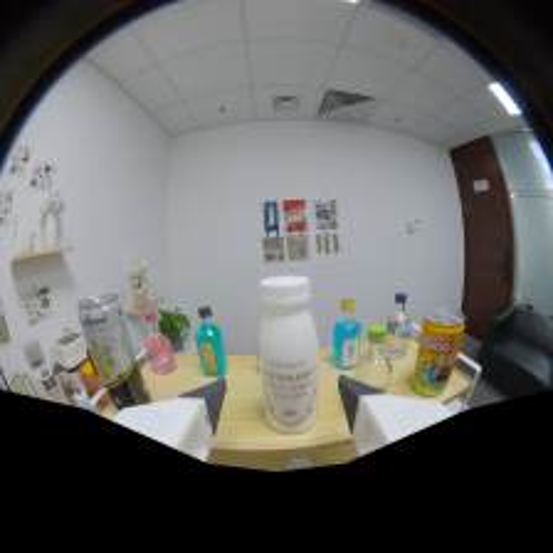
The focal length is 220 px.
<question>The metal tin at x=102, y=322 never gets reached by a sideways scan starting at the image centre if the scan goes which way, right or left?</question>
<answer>Right.</answer>
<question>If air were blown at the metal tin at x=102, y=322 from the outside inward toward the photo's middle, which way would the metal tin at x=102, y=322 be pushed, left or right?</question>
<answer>Right.</answer>
